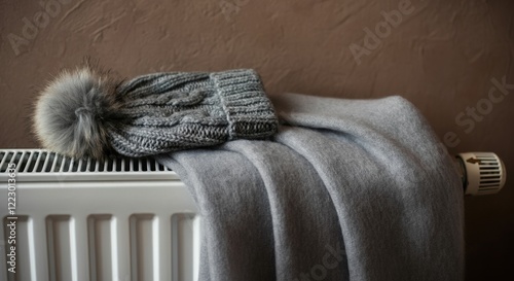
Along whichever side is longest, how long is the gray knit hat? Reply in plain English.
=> I'd guess 31.6cm.
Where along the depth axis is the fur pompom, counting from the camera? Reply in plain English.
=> About 107.2cm.
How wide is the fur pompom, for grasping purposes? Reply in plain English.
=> Something like 11.9cm.
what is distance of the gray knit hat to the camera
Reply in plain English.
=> Depth: 109.1cm.
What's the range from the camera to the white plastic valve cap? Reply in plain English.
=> Close to 122.6cm.
